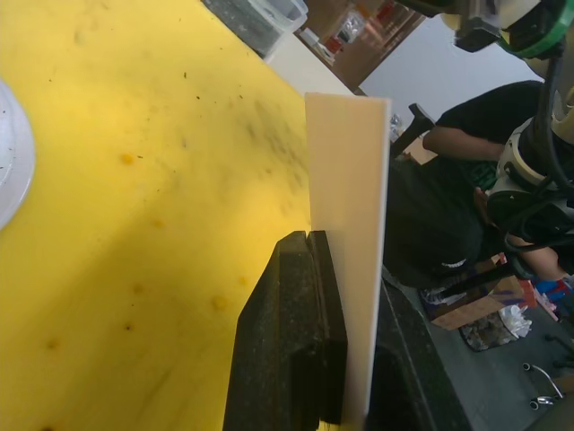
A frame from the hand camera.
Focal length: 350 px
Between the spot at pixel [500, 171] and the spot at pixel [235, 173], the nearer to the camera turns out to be the spot at pixel [235, 173].
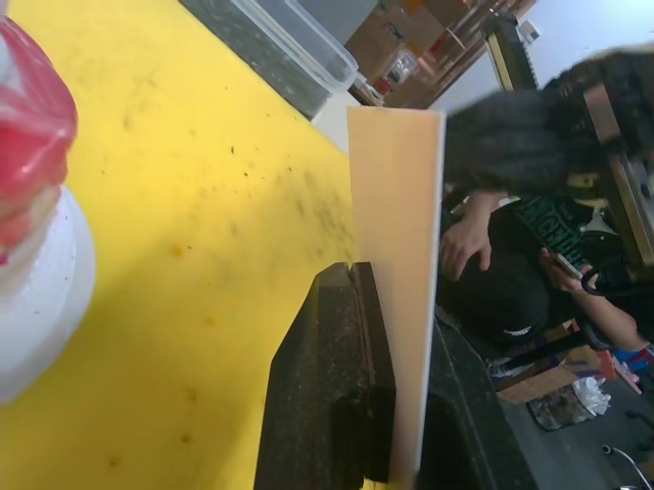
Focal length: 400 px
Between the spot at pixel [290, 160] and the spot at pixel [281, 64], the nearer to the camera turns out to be the spot at pixel [290, 160].
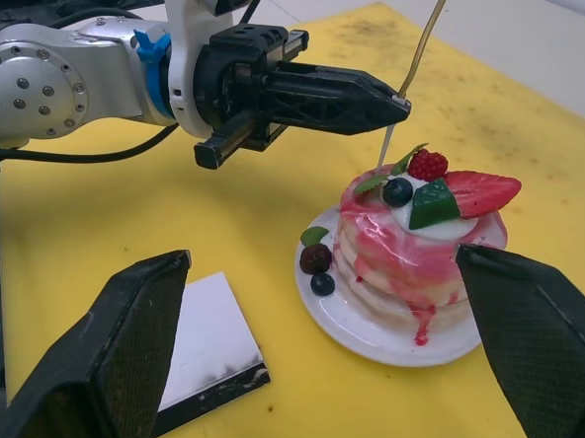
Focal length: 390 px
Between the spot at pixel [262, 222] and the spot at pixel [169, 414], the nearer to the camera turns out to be the spot at pixel [169, 414].
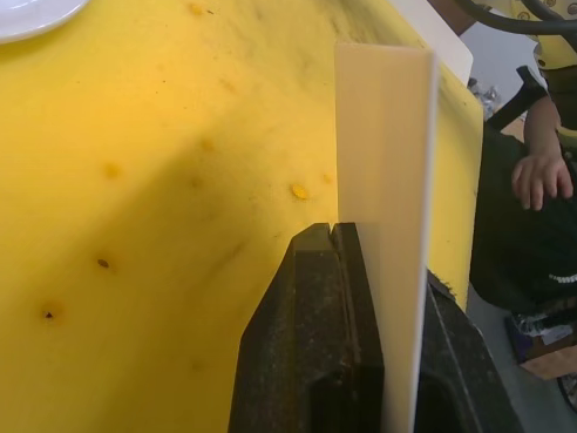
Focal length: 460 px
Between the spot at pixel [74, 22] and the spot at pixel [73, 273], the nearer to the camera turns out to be the spot at pixel [73, 273].
